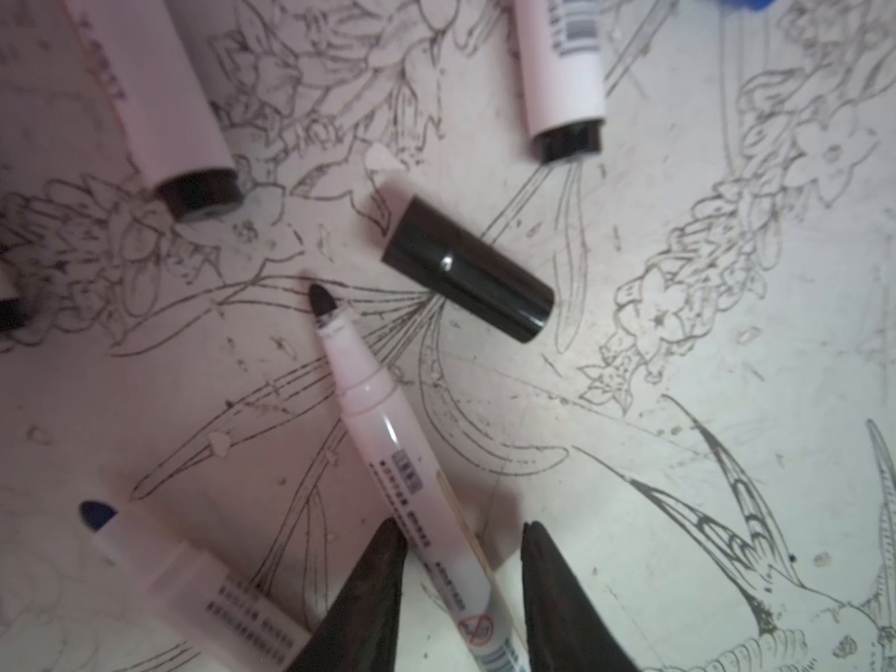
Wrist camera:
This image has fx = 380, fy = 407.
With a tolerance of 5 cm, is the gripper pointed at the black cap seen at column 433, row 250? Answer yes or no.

no

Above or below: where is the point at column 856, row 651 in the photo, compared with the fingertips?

below

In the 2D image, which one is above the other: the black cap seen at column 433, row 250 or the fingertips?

the black cap seen at column 433, row 250

